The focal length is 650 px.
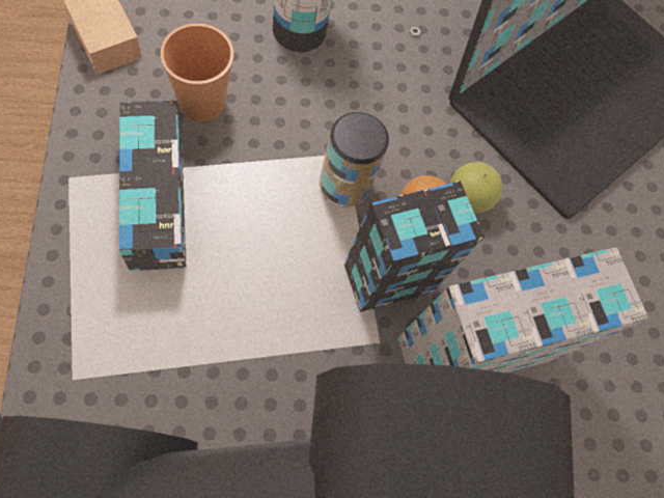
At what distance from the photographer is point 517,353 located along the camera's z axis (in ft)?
1.88

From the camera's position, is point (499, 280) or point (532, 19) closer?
point (499, 280)

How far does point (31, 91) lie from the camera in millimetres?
1560

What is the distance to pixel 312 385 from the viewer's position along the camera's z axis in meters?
0.74

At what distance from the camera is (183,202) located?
772mm

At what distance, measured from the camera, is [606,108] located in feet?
2.98

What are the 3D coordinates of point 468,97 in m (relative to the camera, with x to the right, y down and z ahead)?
(0.183, -0.205, 0.889)

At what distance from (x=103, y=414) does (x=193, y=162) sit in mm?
323

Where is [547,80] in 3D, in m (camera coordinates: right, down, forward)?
(0.295, -0.232, 0.913)

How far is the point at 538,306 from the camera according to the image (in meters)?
0.58

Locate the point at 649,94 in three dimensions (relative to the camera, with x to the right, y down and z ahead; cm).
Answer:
(43.9, -21.3, 92.7)

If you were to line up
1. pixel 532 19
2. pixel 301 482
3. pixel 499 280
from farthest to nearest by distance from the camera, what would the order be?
pixel 532 19
pixel 499 280
pixel 301 482

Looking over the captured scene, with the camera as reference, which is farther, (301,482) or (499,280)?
(499,280)

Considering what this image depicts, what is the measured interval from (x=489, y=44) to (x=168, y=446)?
0.67m

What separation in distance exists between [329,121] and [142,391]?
0.41 m

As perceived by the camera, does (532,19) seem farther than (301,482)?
Yes

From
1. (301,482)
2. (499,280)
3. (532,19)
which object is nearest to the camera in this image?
(301,482)

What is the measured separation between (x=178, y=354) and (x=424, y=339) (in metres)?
0.28

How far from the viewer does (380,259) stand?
642mm

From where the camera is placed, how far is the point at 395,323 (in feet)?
2.55

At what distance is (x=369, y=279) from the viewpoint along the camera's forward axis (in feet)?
2.28

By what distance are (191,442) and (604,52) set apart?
2.758ft

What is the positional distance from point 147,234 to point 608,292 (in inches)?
18.27
